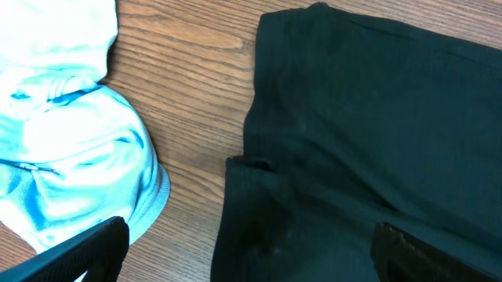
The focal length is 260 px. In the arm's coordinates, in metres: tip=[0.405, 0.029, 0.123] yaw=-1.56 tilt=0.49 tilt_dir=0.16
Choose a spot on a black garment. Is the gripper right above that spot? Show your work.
Black garment: at (373, 124)
Where the gripper would land: (262, 185)
Offset right in the picture ≈ 0.095 m
Offset up in the picture ≈ 0.053 m
Picture right, in the arm's axes = (cos(yaw), sin(yaw)) = (cos(-1.56), sin(-1.56)) = (0.011, -1.000)
Picture up, in the arm's axes = (-sin(yaw), cos(yaw)) = (1.000, 0.011)
Move = offset right × picture right + offset up × picture up = 0.095 × (0.011, -1.000) + 0.053 × (1.000, 0.011) = (0.054, -0.094) m
Target = tip + move = (0.405, 0.029) + (0.054, -0.094) = (0.459, -0.065) m
Length of the move = √(0.054² + (-0.094)²) = 0.108 m
Lined up (within 0.02 m)? 0.108 ≥ 0.02, so no
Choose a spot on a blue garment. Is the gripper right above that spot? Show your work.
Blue garment: at (84, 175)
Where the gripper would land: (262, 185)
Offset right in the picture ≈ -0.151 m
Offset up in the picture ≈ 0.008 m
Picture right, in the arm's axes = (cos(yaw), sin(yaw)) = (cos(-1.56), sin(-1.56)) = (0.011, -1.000)
Picture up, in the arm's axes = (-sin(yaw), cos(yaw)) = (1.000, 0.011)
Move = offset right × picture right + offset up × picture up = -0.151 × (0.011, -1.000) + 0.008 × (1.000, 0.011) = (0.006, 0.151) m
Target = tip + move = (0.405, 0.029) + (0.006, 0.151) = (0.411, 0.180) m
Length of the move = √(0.006² + 0.151²) = 0.151 m
Lined up (within 0.02 m)? 0.151 ≥ 0.02, so no
